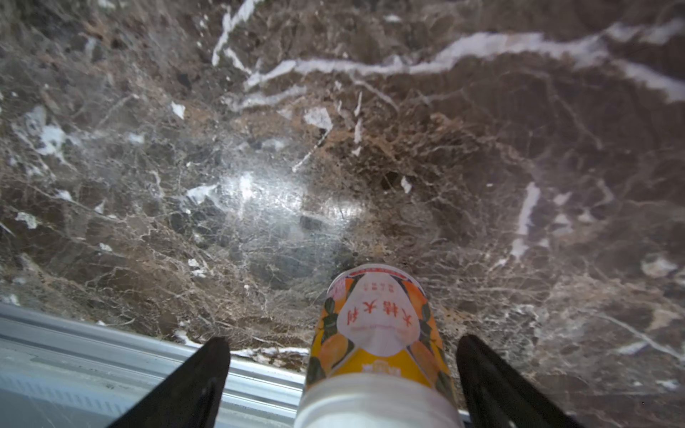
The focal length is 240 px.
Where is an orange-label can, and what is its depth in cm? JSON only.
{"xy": [376, 329], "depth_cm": 10.0}
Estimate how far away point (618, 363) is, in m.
0.151
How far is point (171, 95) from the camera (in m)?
0.120
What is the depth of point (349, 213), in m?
0.133
